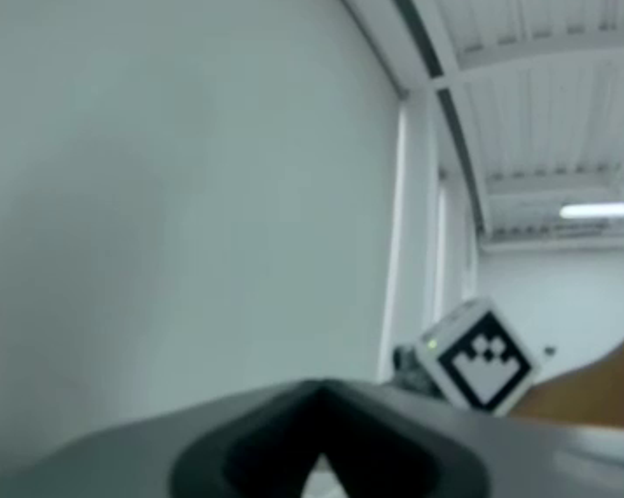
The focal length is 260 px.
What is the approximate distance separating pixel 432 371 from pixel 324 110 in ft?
2.83

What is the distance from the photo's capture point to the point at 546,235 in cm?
310.2

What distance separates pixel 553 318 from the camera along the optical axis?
292.2 centimetres

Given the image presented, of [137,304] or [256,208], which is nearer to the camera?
[137,304]

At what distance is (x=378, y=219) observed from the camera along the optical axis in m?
1.11

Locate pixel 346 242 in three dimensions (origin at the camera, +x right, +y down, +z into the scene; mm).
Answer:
(119, -24, 892)

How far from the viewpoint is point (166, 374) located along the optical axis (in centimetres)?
39.5

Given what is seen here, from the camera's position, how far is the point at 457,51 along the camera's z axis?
139.7 cm

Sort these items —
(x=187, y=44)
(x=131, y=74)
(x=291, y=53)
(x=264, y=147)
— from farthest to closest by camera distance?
(x=291, y=53) > (x=264, y=147) > (x=187, y=44) > (x=131, y=74)

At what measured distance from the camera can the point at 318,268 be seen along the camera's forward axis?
760 millimetres

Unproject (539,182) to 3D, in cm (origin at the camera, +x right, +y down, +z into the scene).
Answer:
(245.2, -72.5, 227.7)

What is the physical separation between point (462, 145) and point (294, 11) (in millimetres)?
2111

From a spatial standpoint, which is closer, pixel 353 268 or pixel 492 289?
pixel 353 268

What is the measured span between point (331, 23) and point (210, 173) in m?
0.93

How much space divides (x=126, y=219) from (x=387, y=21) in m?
1.52

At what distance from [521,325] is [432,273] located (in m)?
3.28

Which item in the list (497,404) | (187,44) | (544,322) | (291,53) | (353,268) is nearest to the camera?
(497,404)

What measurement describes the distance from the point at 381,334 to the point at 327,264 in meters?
0.52

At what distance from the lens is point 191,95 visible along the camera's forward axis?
1.470 ft

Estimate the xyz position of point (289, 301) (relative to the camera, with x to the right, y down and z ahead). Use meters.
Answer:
(-0.057, 0.132, 0.654)

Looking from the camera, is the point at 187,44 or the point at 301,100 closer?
the point at 187,44

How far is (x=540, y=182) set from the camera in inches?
89.30

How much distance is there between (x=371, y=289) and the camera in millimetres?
1029
